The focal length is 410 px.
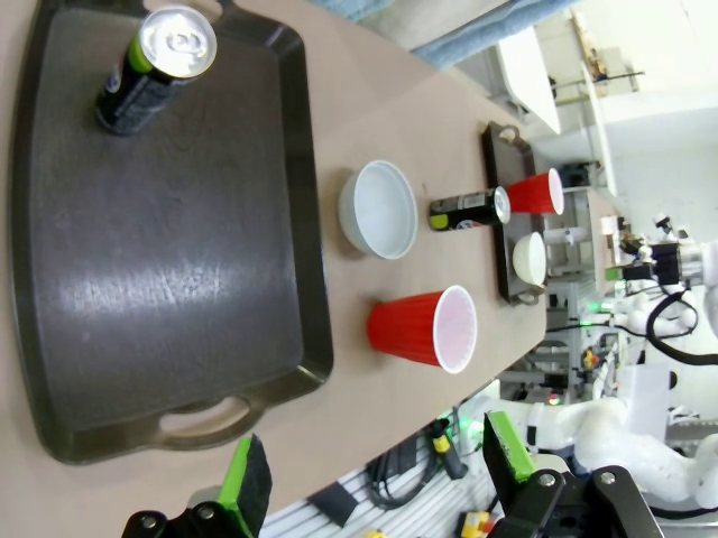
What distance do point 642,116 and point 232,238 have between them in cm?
401.4

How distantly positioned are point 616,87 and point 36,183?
4909mm

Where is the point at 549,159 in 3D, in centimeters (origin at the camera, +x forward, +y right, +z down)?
(388.9, 212.3, -126.4)

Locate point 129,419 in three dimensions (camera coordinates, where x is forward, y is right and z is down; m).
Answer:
(0.278, -0.177, 0.113)

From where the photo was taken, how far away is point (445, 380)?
0.635 metres

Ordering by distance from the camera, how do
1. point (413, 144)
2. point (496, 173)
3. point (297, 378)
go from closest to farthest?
point (297, 378) < point (413, 144) < point (496, 173)

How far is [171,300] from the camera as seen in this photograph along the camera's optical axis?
31.4cm

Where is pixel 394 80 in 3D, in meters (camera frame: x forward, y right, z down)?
(0.559, 0.065, -0.296)

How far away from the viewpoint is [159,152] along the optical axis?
1.011 feet

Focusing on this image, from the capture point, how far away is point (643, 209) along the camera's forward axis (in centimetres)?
348.0

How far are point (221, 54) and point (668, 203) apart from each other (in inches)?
178.87

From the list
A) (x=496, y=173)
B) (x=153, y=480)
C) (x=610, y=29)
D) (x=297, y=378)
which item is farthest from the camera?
(x=610, y=29)

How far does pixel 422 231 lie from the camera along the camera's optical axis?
593mm

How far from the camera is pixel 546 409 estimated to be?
2.893 feet

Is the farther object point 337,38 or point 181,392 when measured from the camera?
point 337,38

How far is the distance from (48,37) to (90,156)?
4.59 inches

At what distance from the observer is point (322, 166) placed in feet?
1.482

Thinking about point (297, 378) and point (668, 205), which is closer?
point (297, 378)

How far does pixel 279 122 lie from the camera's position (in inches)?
15.99

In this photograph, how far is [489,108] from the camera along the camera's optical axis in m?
0.818

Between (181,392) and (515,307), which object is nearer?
(181,392)

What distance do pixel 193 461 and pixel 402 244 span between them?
0.333 metres

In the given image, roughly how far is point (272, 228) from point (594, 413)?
825mm
